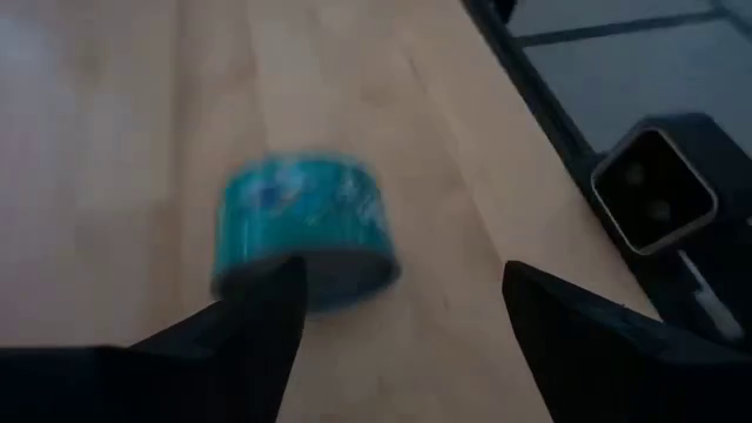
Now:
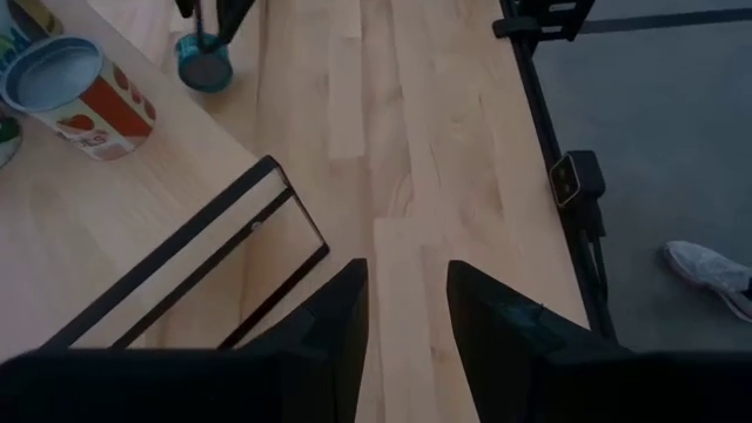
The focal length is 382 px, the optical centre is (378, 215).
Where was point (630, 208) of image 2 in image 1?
hidden
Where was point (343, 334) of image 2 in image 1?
on the gripper
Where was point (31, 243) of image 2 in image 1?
out of view
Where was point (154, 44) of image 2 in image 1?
out of view
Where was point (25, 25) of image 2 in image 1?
out of view
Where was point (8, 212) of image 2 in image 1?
out of view
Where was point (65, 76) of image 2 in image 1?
out of view
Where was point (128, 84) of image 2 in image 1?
out of view
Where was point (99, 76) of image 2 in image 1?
out of view
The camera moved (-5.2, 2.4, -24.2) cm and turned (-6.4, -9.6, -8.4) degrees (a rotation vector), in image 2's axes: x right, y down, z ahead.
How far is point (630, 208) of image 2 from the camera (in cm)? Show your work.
Match in image 1: hidden, so can't triangulate
Depth ≈ 129.9 cm
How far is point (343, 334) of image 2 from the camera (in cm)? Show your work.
Match in image 1: it moves with the camera, so can't triangulate
Depth ≈ 6.7 cm
